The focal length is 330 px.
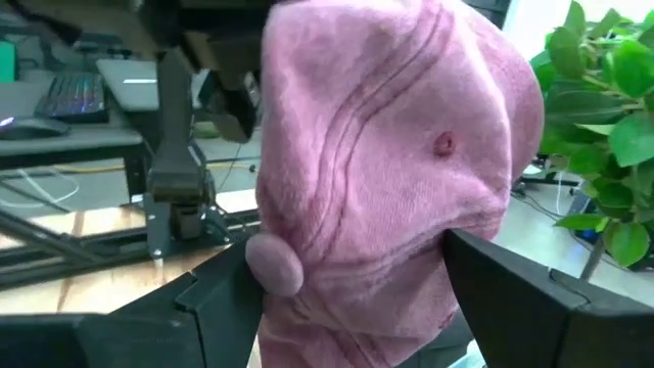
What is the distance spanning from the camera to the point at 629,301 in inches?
2.46

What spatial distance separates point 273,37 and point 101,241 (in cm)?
59.5

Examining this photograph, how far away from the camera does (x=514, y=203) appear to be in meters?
3.038

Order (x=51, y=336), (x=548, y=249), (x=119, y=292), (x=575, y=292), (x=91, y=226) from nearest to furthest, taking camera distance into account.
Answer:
(x=51, y=336) → (x=575, y=292) → (x=119, y=292) → (x=91, y=226) → (x=548, y=249)

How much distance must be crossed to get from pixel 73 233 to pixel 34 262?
89mm

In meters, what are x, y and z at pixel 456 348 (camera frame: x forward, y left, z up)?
(0.290, -0.108, -0.142)

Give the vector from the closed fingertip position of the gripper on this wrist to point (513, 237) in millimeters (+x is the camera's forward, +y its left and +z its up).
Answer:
(2400, -1358, -373)

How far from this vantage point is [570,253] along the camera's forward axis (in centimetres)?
239.1

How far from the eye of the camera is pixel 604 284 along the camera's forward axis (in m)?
2.014

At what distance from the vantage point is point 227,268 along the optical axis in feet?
0.244

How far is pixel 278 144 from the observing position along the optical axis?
0.082m

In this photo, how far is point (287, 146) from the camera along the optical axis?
81mm

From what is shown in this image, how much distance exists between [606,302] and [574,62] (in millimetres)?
233

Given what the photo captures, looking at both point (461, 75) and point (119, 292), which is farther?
point (119, 292)

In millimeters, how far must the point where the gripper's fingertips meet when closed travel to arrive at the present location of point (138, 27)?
111

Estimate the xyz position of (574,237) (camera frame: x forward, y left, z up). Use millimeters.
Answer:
(2597, -1906, -407)

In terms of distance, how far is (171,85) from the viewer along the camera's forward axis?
44.0cm

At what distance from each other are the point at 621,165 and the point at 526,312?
18.5 centimetres

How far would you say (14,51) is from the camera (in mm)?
2011

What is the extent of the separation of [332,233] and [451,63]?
0.183 ft

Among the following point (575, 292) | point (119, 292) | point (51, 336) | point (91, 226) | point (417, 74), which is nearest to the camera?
point (51, 336)

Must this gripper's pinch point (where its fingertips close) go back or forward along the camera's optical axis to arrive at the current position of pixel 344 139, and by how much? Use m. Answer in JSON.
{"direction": "back", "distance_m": 0.020}

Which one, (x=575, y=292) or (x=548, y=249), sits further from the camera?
(x=548, y=249)

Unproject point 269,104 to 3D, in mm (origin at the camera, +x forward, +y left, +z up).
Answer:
(82, 16, 20)

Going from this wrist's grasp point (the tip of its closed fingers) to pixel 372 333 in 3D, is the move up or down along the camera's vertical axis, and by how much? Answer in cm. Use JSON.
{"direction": "down", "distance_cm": 2.7}

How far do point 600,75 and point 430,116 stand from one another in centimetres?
20.3

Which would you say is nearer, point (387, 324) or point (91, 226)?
point (387, 324)
